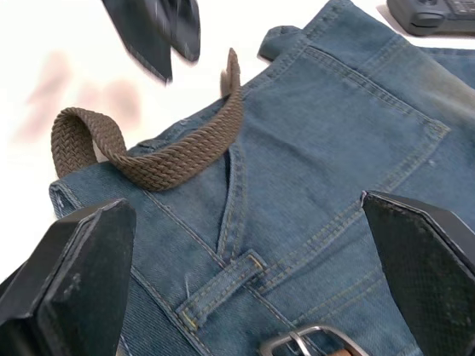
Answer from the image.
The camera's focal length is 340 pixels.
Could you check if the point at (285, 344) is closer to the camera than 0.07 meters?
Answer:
No
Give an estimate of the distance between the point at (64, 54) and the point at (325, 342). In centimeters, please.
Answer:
32.1 centimeters
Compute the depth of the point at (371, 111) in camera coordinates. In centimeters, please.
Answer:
27.0 centimeters
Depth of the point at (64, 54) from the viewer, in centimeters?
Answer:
30.8 centimeters
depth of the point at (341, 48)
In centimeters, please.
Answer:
32.1 centimeters
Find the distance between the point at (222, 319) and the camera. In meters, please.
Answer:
0.159 meters
